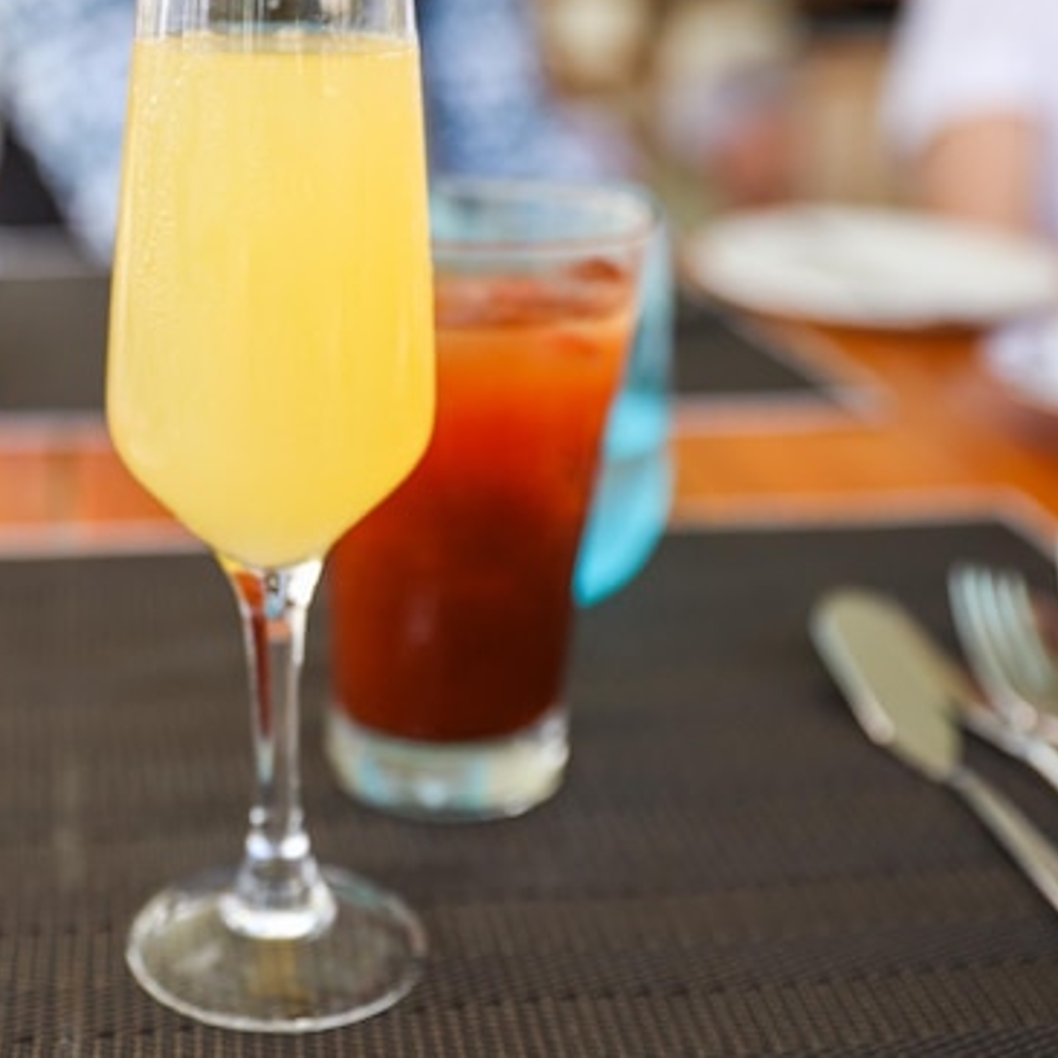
Please, the length of the drinking glass with red drink at pixel x=485, y=508? Answer in cm.
It measures roughly 15.1 centimeters.
